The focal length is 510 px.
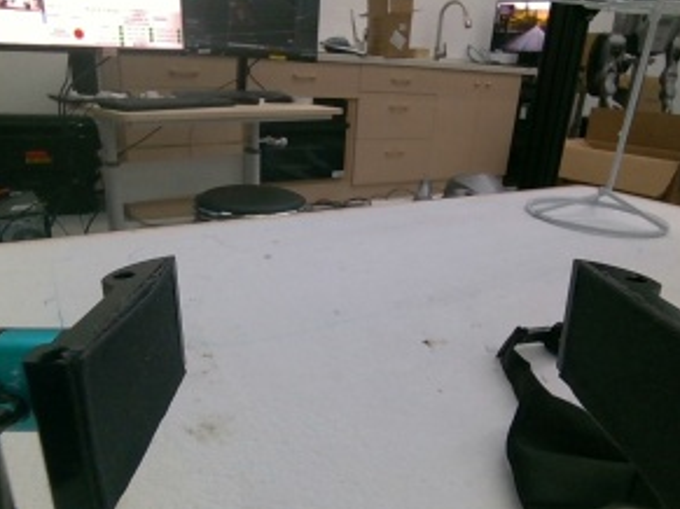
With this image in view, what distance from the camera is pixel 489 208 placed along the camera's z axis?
558 millimetres

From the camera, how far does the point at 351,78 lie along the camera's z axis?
9.179 feet

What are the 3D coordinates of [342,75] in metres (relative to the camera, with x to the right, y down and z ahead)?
(0.011, -0.972, 2.764)

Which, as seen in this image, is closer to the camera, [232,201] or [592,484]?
[592,484]

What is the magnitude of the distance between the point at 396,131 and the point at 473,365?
116.07 inches

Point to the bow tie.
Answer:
(559, 444)

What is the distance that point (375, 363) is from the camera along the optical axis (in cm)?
24.9

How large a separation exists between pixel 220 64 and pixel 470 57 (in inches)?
75.23

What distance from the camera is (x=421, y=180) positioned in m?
3.299

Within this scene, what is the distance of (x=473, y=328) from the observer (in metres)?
0.291

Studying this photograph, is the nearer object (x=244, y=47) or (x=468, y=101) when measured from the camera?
(x=244, y=47)

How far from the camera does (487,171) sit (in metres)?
3.595

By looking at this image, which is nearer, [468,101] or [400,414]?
[400,414]

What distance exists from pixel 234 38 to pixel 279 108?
0.371 meters

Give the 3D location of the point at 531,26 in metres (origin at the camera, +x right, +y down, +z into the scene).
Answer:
(1.295, -1.545, 3.483)

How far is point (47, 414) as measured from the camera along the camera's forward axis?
62 mm

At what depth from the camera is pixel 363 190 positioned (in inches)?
121.45

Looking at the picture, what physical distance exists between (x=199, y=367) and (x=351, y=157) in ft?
9.216
